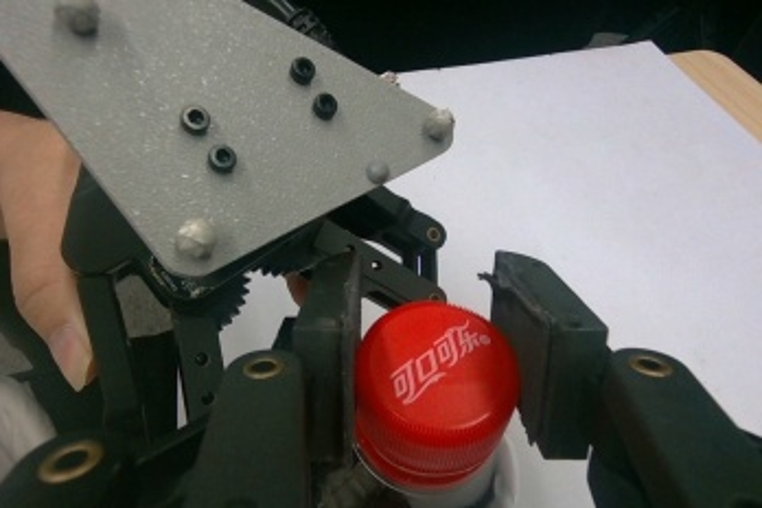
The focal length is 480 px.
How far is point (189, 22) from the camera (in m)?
0.080
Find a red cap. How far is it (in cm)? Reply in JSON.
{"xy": [439, 386], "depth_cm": 7.9}
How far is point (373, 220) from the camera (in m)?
0.152
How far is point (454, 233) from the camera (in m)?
0.353
